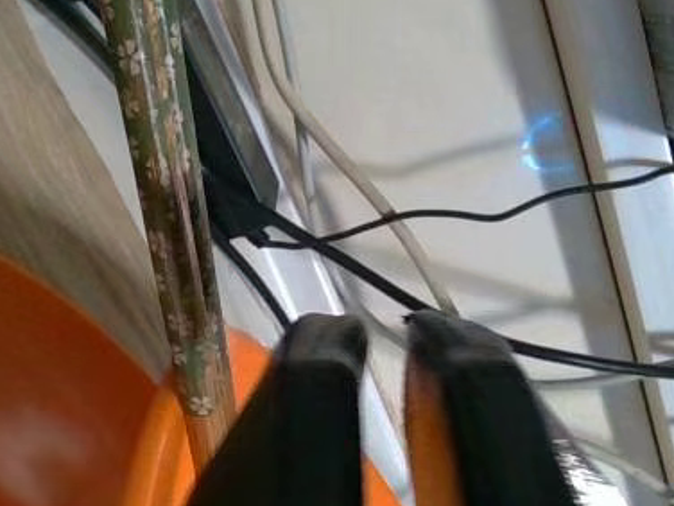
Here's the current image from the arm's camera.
Operator: How far does the point at column 153, row 485 lie from the point of view of this shot?
Robot: about 0.117 metres
Operator: What's the distance between the point at column 24, row 103 and the point at column 153, row 485?
Robot: about 0.162 metres
Operator: Please report the distance between the lens and the point at column 287, row 209.
Robot: about 0.413 metres
